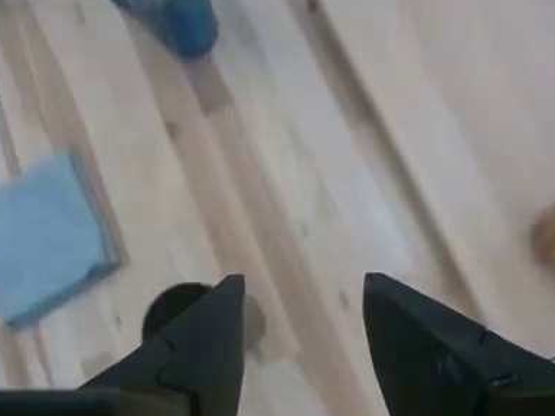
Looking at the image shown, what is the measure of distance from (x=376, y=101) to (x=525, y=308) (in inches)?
8.54

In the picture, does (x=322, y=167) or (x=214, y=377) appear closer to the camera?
(x=214, y=377)

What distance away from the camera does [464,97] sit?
0.422m

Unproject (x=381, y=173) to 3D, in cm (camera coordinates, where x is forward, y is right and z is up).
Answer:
(47.0, 10.2, 3.4)

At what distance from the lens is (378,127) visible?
0.476 metres

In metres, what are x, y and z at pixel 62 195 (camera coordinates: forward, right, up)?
(0.499, -0.234, 0.014)

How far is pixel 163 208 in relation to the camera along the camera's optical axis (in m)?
0.497

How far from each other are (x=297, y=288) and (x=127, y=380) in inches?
16.14

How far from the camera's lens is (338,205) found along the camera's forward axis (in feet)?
1.543

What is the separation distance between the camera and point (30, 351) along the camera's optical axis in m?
0.492

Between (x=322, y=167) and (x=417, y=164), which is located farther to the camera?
(x=322, y=167)

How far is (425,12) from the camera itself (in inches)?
17.35

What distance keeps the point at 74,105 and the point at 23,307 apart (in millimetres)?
233

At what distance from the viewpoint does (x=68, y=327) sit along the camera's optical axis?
49.0cm

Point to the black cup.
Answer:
(173, 307)

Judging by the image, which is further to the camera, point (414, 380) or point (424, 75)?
point (424, 75)

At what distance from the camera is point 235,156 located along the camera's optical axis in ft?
1.618

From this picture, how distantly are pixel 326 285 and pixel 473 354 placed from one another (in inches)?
15.58
